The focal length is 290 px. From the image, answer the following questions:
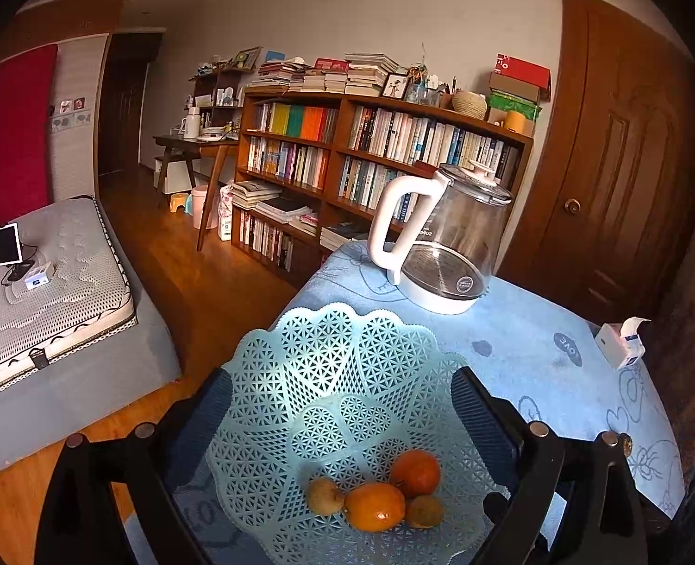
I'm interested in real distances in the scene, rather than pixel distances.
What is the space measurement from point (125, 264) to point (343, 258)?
3.638 feet

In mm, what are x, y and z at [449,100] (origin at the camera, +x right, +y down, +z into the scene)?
(408, -723, 916)

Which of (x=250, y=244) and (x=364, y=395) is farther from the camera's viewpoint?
(x=250, y=244)

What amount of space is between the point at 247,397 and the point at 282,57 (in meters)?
1.95

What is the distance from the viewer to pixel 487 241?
1.151ft

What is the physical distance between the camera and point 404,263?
0.39 m

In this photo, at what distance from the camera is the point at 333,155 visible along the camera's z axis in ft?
4.17

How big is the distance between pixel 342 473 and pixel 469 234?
1.005 ft

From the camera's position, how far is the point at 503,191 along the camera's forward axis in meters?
0.33

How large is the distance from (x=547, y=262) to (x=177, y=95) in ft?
13.41

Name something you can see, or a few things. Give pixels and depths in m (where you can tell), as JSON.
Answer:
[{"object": "bed", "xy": [51, 285]}, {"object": "pale green lattice basket", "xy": [324, 350], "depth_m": 0.238}]

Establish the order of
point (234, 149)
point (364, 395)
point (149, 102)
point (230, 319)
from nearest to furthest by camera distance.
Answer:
1. point (364, 395)
2. point (230, 319)
3. point (234, 149)
4. point (149, 102)

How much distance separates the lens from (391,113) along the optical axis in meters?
1.09

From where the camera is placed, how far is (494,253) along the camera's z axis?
36.8 centimetres

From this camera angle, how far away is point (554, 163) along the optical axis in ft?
2.88

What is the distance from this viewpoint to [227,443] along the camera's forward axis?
0.14 metres

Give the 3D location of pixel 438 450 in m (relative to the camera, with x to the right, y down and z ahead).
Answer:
(0.077, 0.139, 0.199)

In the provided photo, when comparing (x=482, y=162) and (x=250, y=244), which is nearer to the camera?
(x=482, y=162)
